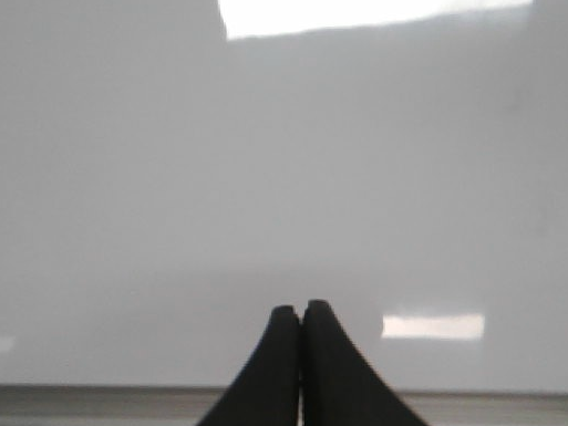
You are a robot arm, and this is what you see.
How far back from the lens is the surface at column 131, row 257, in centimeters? 23.2 centimeters
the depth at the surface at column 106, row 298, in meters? 0.231 meters
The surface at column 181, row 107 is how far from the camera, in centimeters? 24.0 centimeters
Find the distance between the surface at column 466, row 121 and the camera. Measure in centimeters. 22.6 centimeters
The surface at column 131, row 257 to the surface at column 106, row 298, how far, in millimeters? 19 millimeters
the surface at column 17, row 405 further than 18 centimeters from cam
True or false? true
